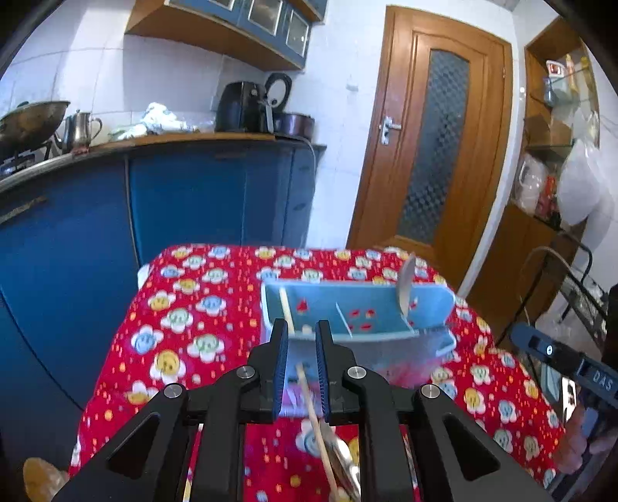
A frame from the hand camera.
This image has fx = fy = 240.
Please give distance of the point at (187, 365) from the point at (357, 344).
Options: 9 centimeters | 2 centimeters | 18 centimeters | 4 centimeters
Answer:
18 centimeters
The point at (187, 365) is how far from the camera?
Options: 31 centimeters | 22 centimeters
Answer:
22 centimeters
Tell which is farther away: the point at (466, 140) or the point at (336, 314).
Options: the point at (466, 140) | the point at (336, 314)
Answer:
the point at (466, 140)
Please tell me the depth of the point at (357, 344) as seen from the camera.
Options: 24 centimeters | 15 centimeters | 39 centimeters
Answer:
15 centimeters
What's the spatial distance between the point at (162, 366) and the point at (466, 140)?
Options: 260 centimeters | 100 centimeters | 161 centimeters | 62 centimeters
Answer:
161 centimeters
